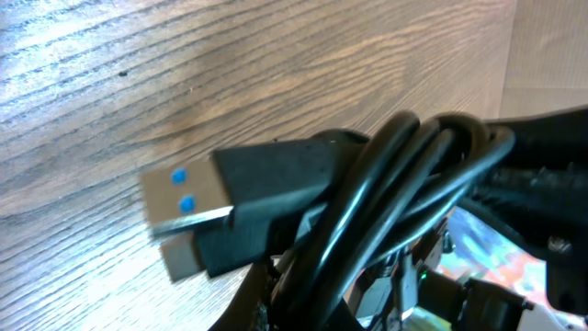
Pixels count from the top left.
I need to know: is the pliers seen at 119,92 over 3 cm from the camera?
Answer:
No pliers in view, so I can't say.
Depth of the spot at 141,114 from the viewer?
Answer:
about 15.6 cm
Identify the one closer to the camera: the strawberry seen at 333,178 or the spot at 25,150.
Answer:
I'd need a view that shows the strawberry, and this one doesn't.
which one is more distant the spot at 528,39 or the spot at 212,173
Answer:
the spot at 528,39
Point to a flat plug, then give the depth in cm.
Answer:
185,207, 7.3 cm
